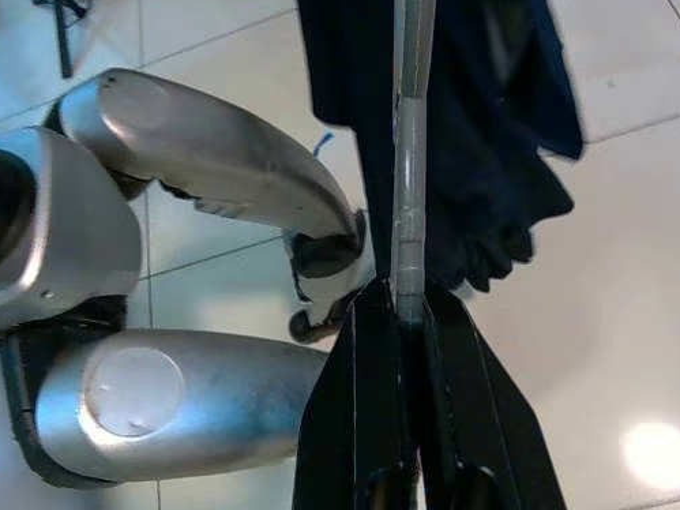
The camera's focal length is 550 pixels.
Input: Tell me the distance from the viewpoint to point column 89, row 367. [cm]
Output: 30.1
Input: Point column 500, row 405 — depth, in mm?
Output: 73
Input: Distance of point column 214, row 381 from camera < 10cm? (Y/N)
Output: N
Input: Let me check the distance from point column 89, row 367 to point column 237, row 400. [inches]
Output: 3.2
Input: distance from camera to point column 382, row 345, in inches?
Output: 3.1
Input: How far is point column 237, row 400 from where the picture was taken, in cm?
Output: 31.4
